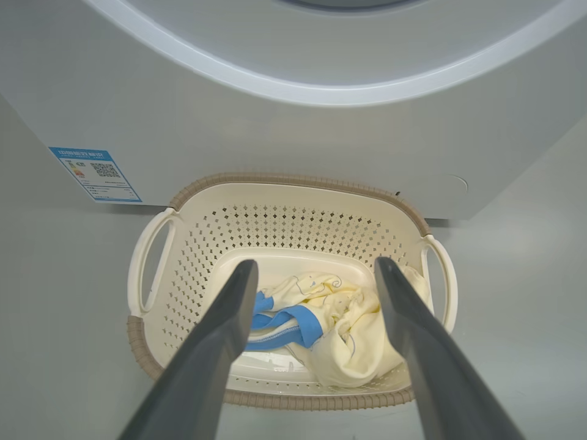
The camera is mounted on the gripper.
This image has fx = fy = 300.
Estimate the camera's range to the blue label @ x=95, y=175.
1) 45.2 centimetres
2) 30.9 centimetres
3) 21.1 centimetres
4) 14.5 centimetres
2)
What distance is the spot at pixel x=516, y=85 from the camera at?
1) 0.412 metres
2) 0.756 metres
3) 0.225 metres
3)
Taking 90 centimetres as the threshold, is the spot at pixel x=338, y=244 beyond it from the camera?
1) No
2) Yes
1)
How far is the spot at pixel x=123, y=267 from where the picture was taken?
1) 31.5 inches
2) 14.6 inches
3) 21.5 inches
2)
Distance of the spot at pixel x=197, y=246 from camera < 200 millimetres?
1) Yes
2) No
2)
